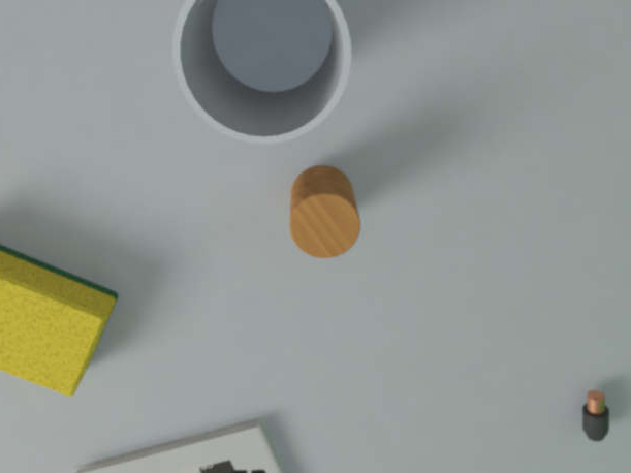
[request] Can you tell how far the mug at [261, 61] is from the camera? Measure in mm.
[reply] 342 mm.
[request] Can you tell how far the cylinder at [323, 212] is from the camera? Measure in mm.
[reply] 329 mm.
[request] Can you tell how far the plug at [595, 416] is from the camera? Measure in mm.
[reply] 431 mm.
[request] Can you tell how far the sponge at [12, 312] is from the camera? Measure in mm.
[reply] 369 mm.
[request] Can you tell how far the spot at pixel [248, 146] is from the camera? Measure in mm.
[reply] 365 mm.
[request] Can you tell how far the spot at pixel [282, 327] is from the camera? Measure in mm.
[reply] 415 mm.
